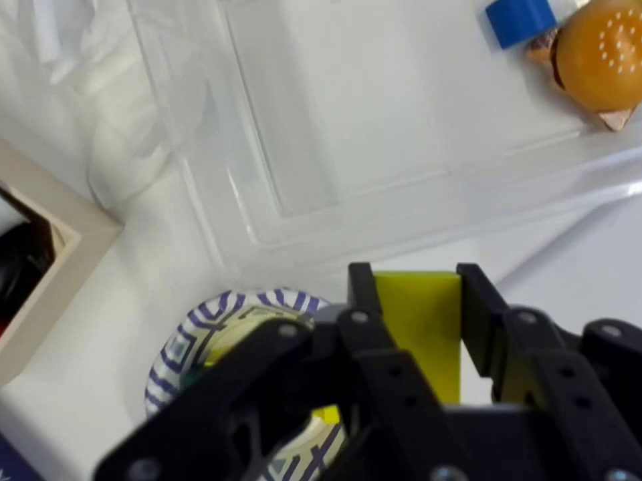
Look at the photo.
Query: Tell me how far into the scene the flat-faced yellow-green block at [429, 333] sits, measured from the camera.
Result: 16.4 centimeters.
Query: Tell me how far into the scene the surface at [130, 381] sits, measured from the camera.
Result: 34.1 centimeters.
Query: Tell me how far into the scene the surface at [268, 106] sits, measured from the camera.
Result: 32.4 centimeters.
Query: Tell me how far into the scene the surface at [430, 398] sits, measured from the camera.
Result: 9.0 centimeters.
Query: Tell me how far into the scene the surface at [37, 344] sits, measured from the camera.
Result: 33.0 centimeters.
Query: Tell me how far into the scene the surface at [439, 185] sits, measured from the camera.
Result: 33.3 centimeters.
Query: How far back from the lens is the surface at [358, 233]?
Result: 33.4 centimeters.
